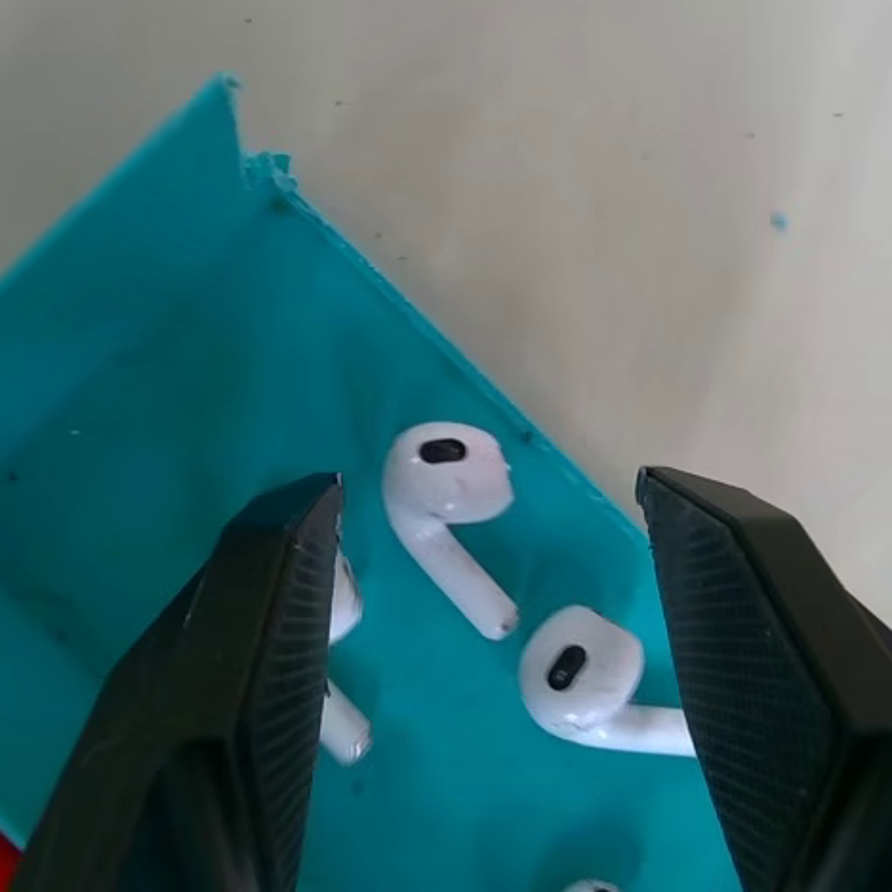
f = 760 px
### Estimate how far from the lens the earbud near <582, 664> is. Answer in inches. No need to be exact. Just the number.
4

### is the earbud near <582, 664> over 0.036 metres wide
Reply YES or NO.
NO

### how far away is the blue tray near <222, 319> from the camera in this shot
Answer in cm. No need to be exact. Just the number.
11

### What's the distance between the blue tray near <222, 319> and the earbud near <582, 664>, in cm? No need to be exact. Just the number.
7

